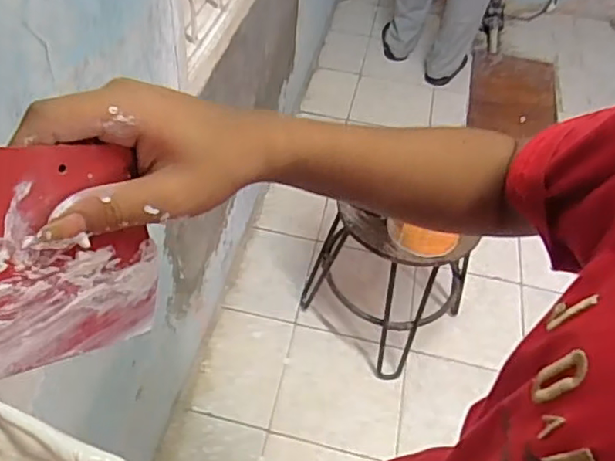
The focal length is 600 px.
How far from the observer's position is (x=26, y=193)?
10.23 inches

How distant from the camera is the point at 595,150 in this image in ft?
1.152

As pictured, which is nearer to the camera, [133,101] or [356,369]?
[133,101]

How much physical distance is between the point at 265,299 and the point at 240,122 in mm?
1393

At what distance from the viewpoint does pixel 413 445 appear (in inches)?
56.65

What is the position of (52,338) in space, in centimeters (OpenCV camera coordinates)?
(-12.4, 5.2, 29.2)

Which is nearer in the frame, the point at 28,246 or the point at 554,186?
the point at 28,246

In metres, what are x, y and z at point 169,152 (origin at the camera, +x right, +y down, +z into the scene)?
(-0.067, -0.038, 0.285)

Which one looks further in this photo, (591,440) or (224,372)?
(224,372)

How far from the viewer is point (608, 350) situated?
25.8cm

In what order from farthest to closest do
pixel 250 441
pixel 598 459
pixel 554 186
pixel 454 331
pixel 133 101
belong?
pixel 454 331 → pixel 250 441 → pixel 554 186 → pixel 133 101 → pixel 598 459

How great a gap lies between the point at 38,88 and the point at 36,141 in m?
0.375

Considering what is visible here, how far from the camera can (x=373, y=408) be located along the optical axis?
1.491 m

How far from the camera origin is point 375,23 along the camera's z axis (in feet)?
8.906

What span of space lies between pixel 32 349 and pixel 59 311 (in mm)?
21

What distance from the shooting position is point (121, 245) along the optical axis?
309mm

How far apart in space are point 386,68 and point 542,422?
92.36 inches

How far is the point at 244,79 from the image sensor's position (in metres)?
1.450

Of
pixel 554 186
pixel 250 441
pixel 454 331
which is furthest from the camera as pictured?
pixel 454 331

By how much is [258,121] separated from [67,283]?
0.442 feet

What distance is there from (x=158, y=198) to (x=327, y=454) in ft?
4.044

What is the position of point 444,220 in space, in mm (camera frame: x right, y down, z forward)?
(100, -8, 452)

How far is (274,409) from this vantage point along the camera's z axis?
4.801 feet
